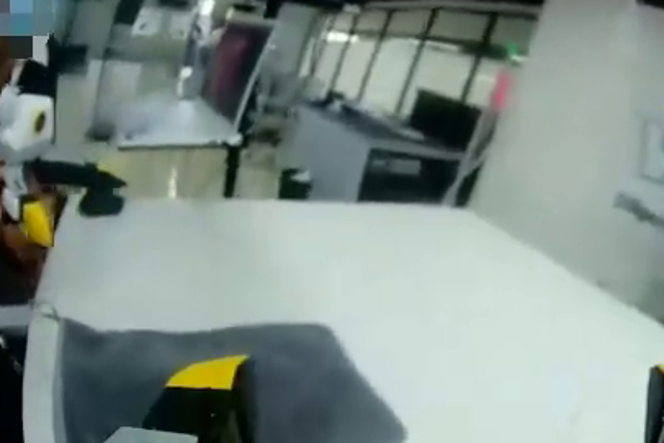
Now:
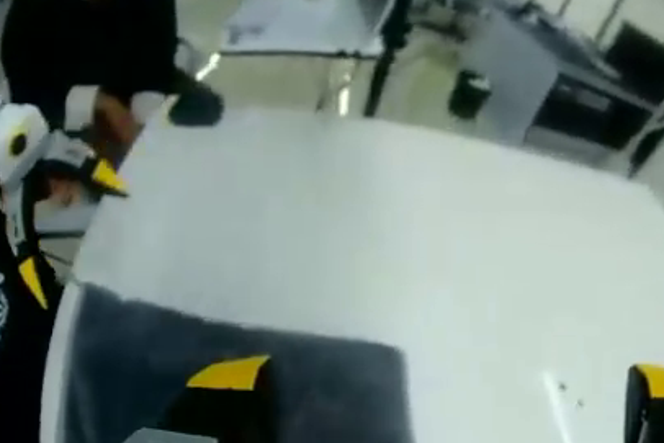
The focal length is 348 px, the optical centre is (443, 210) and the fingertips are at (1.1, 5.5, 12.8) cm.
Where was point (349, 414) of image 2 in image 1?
[319, 409]
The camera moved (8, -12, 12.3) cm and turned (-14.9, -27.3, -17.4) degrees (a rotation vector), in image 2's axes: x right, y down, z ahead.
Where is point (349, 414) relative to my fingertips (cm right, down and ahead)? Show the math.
Same point in image 1: (319, 409)
Lens distortion: too large to triangulate
Estimated depth ≈ 25.0 cm
Right of the camera ≈ -8.0 cm
Down from the camera ≈ 17.3 cm
Offset = (right, down, depth) - fingertips = (-8.0, 17.3, 25.0) - (1.1, 5.5, 12.8) = (-9.1, 11.8, 12.2) cm
If I closed now, would that point be between the fingertips? no
